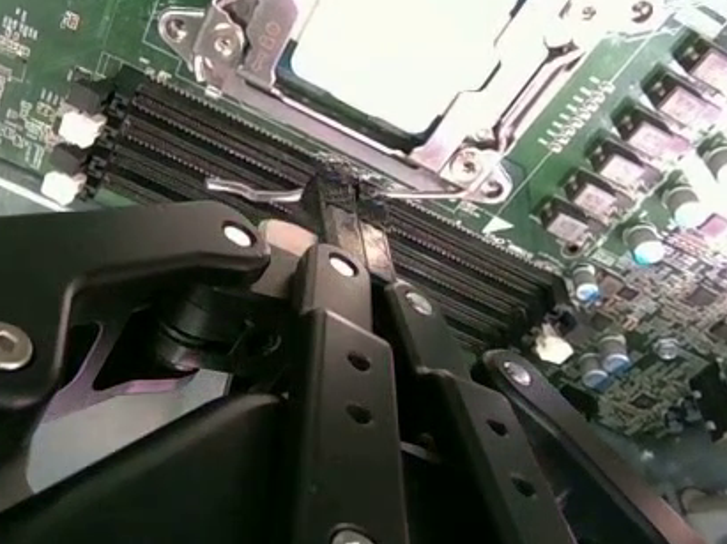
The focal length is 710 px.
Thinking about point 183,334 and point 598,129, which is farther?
point 598,129

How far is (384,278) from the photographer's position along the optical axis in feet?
0.42

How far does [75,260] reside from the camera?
0.277 ft

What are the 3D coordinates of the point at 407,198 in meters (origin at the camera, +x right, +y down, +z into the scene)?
(0.012, -0.021, 0.201)

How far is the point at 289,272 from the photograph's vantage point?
0.12 meters

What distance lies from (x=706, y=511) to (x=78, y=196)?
19.8cm

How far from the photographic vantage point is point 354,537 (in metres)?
0.07

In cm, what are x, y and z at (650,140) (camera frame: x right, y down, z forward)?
(7.0, -3.2, 18.0)

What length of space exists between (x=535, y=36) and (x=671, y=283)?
9.3 centimetres

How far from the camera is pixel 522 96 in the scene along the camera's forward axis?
0.575 feet

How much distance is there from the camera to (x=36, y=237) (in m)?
0.08

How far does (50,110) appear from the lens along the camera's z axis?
186 mm

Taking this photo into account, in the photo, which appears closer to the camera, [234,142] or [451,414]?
[451,414]

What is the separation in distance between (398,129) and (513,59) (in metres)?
0.03

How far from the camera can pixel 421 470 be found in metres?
0.09

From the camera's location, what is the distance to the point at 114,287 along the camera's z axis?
8.7 centimetres

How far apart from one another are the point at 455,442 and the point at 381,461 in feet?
0.06

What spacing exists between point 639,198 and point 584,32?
5.4cm

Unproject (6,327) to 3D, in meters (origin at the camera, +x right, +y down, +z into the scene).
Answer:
(-0.037, 0.006, 0.070)

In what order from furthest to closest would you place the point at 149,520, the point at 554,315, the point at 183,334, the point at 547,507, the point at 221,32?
the point at 554,315, the point at 221,32, the point at 183,334, the point at 547,507, the point at 149,520

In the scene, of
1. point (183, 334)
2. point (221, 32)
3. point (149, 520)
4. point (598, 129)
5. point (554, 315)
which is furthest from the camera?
point (554, 315)

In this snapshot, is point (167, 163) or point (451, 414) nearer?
point (451, 414)

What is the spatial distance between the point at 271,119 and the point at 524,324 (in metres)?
0.10
